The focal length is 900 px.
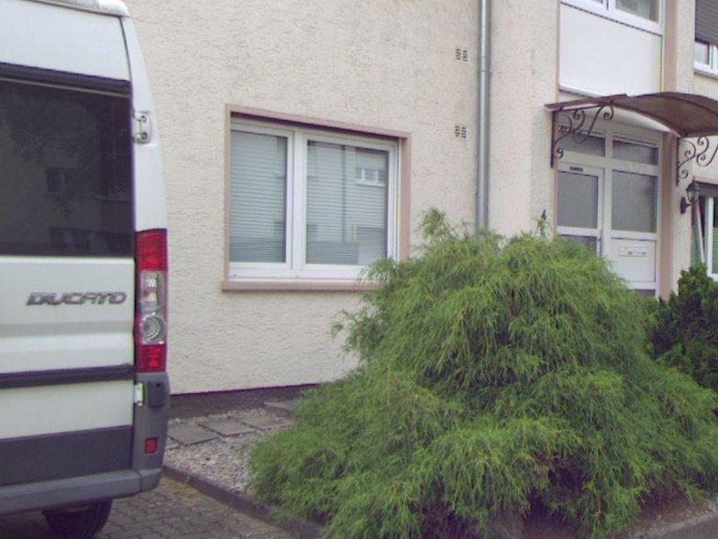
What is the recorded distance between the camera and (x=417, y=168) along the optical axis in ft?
28.6

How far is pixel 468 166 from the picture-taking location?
29.8 feet

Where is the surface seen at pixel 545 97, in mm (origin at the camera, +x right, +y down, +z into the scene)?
(1829, -1606, 8723)

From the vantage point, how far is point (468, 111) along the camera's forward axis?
909cm

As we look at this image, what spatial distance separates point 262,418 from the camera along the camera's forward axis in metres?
7.24

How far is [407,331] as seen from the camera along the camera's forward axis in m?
4.75

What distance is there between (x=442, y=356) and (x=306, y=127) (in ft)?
13.4

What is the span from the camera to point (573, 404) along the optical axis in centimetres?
432

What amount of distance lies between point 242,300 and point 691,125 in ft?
18.4

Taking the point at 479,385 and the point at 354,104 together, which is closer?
the point at 479,385

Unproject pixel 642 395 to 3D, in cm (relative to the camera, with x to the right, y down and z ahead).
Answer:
(155, 66, 479)

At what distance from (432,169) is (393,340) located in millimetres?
4209

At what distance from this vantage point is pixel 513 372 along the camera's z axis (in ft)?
14.6

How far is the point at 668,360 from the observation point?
6061mm

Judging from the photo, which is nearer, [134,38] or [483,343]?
[134,38]

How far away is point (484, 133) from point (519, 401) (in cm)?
512

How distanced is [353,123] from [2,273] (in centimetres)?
496

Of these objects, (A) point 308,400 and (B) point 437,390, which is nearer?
(B) point 437,390

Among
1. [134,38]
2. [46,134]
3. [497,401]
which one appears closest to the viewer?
[46,134]

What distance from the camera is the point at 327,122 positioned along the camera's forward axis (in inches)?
321

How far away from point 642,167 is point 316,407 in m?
6.08

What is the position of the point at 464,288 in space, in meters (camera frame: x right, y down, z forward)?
(0.53, 0.09, 4.47)

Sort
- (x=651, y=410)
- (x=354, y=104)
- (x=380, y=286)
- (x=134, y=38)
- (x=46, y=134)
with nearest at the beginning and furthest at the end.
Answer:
(x=46, y=134)
(x=134, y=38)
(x=651, y=410)
(x=380, y=286)
(x=354, y=104)
